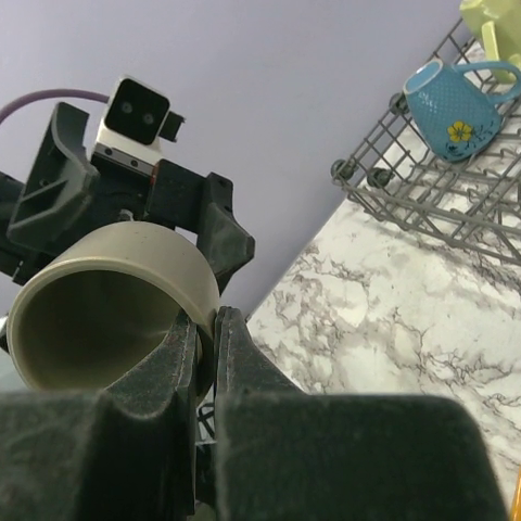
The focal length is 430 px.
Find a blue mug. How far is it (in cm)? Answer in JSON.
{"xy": [458, 119], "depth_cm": 49.0}
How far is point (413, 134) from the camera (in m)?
0.655
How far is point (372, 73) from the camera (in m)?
0.707
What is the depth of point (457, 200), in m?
0.508
